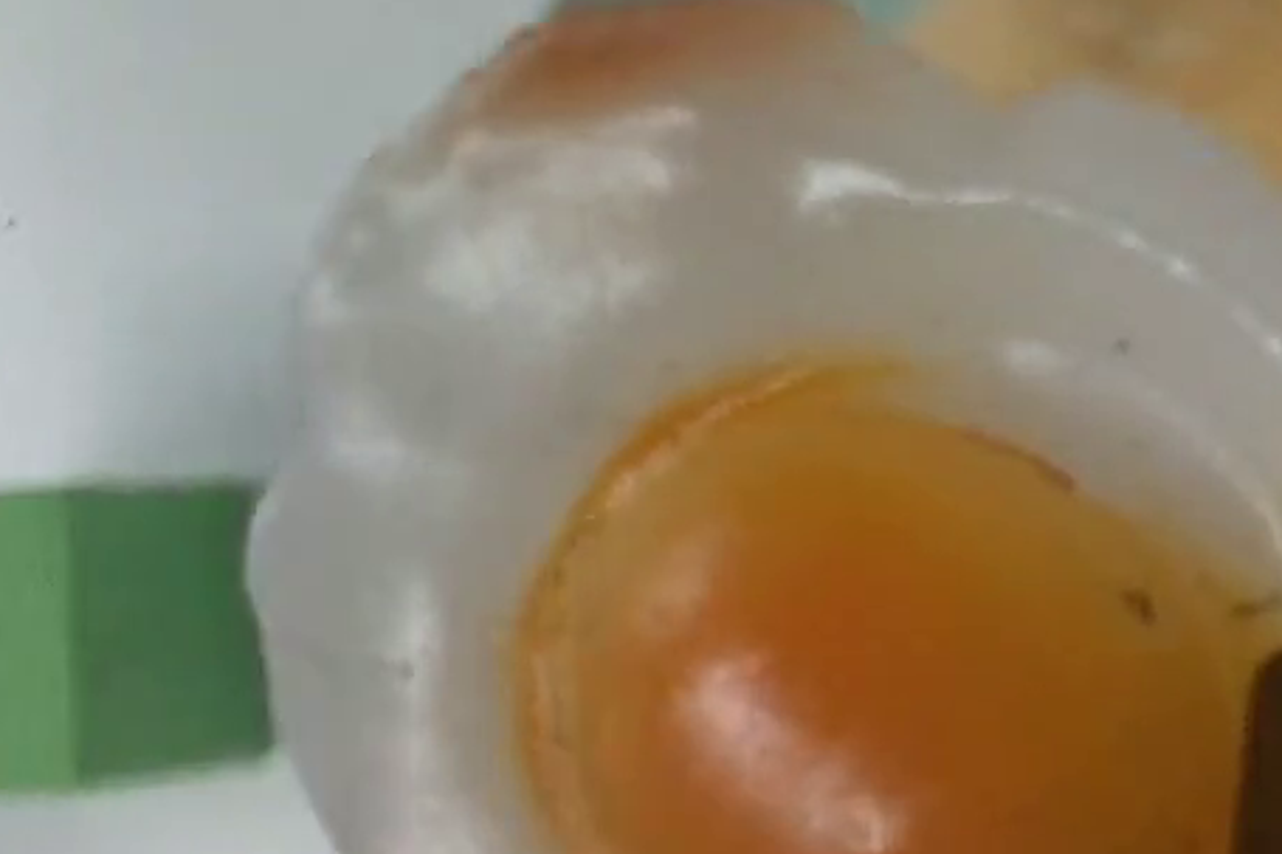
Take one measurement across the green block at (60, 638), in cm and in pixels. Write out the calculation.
Physical size ~ 3.5 cm
Edges: (52, 490), (70, 788)
Apparent size = sqrt((70 - 52)**2 + (788 - 490)**2) = 299 px
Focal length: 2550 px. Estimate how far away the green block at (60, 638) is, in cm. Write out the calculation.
Depth = focal length * physical size / apparent size = 2550 * 3.5 / 299 = 29.8 cm
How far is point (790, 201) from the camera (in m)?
0.132
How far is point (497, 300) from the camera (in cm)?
14.0
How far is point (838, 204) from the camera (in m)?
0.131
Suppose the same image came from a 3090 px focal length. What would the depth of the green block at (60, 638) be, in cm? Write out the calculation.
Depth = focal length * physical size / apparent size = 3090 * 3.5 / 299 = 36.2 cm
